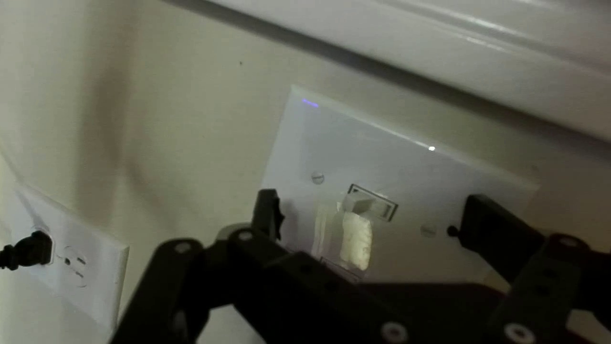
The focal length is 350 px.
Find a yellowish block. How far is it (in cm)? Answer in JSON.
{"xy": [357, 241], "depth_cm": 18.3}
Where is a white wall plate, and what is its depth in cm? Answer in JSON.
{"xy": [410, 177], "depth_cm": 16.6}
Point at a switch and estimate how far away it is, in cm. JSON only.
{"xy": [361, 203], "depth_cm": 17.8}
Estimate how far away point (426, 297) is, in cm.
9.0
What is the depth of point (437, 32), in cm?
14.3
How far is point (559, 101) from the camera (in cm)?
13.1
